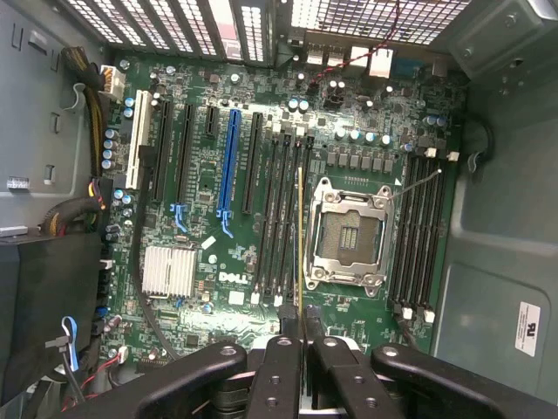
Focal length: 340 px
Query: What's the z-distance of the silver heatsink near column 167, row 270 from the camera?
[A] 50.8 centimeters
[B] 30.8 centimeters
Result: B
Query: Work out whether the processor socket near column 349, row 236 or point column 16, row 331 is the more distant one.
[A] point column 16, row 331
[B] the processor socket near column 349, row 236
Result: B
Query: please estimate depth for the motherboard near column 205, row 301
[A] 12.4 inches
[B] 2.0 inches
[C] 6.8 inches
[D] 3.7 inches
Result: A
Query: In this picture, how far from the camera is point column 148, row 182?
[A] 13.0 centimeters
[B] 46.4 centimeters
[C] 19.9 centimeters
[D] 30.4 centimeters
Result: D
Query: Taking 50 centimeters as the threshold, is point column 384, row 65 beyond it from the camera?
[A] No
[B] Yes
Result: A
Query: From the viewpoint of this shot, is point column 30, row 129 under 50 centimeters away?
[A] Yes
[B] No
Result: A
